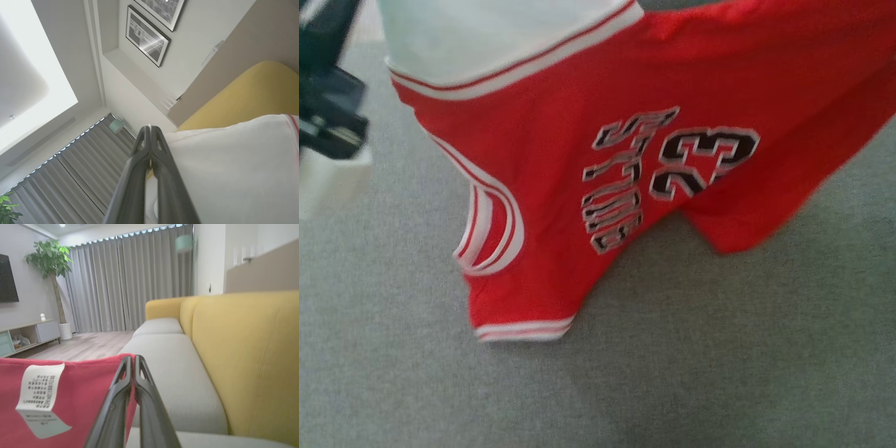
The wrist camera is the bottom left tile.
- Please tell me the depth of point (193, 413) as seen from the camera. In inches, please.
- Measured from the camera, point (193, 413) is 18.9 inches away.
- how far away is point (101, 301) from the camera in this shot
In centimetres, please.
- From the lens, point (101, 301) is about 360.8 centimetres away.
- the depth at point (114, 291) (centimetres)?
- Along the camera's viewing axis, point (114, 291) is 352.5 centimetres out.
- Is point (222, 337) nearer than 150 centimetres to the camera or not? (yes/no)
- yes
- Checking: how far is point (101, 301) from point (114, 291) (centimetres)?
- The estimated distance from point (114, 291) to point (101, 301) is 40.6 centimetres.
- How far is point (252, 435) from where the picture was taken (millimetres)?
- Point (252, 435) lies at roughly 435 millimetres from the camera.
